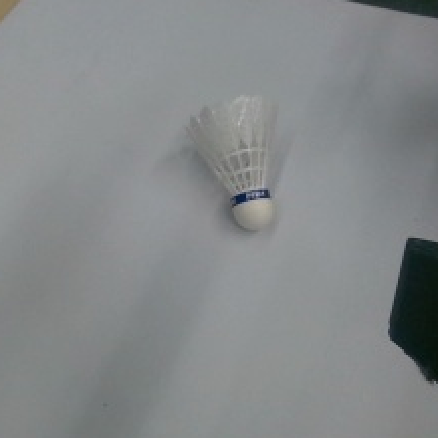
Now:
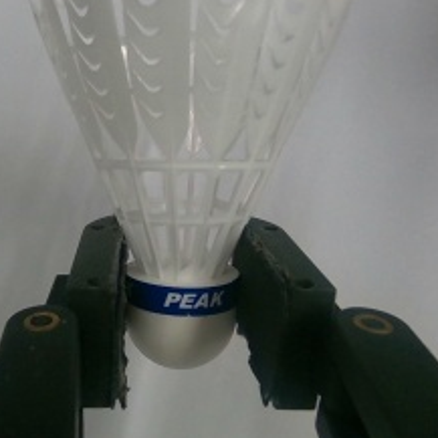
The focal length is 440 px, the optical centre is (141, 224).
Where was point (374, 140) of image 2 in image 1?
[369, 173]
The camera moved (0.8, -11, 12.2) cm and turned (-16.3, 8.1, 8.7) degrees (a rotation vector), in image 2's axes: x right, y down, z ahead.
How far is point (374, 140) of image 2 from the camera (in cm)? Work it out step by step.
Match in image 1: (369, 173)
Lens distortion: small
Without the rotation = (369, 173) rotated by (16.3, -8.1, -8.7) degrees = (291, 14)
Shift in y = 14 − 140 = -126 px
Pixels from centre = 14 − 224 = -210 px
Depth = (focal length × move down − pixels from centre × move ahead) / shift = (440 × (-11) − (-210) × 12.2) / (-126) = (-4840 − (-2562)) / (-126) = -2278 / (-126) = 18.1 cm
